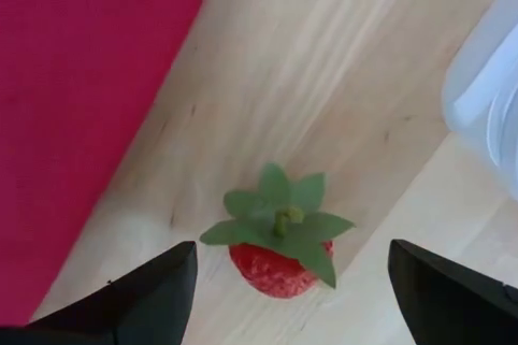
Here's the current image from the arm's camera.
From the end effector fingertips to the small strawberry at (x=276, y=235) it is 0.012m.
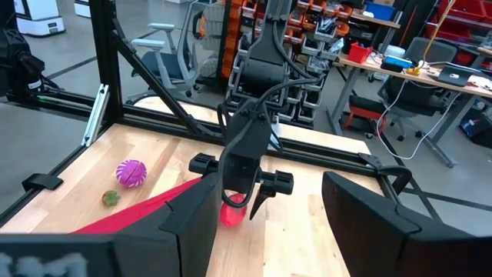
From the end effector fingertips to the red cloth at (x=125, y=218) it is 0.411m.
